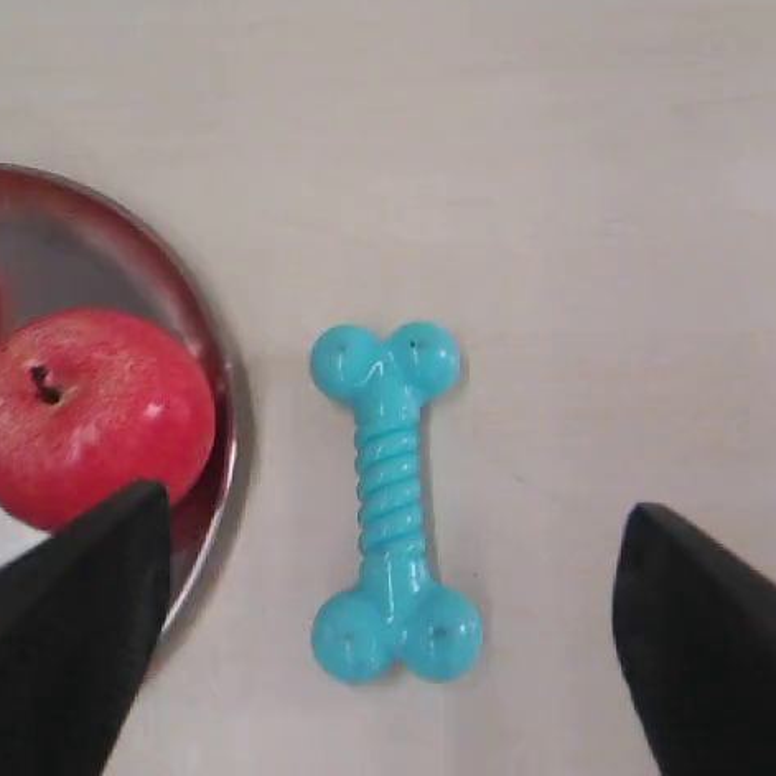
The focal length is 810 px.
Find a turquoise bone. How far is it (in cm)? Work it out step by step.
Pixel: (392, 501)
Opposite edges: (385, 337), (398, 665)
Span in pixels = sqrt((398 - 385)**2 + (665 - 337)**2) = 328 px
Actual span ~ 12.2 cm
Depth = focal length * actual span / span in pixels = 810 * 12.2 / 328 = 30.1 cm
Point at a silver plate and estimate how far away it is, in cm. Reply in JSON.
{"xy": [70, 216], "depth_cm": 36.4}
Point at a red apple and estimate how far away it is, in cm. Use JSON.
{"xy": [86, 417], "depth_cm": 26.7}
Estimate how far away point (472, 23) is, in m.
0.412
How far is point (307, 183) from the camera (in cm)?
38.3
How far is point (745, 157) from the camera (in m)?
0.376
